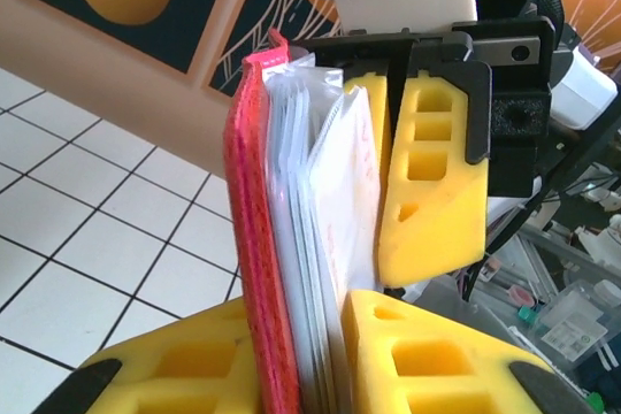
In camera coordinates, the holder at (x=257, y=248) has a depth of 62 millimeters.
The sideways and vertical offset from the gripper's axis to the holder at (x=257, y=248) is 8 millimeters left and 32 millimeters up.
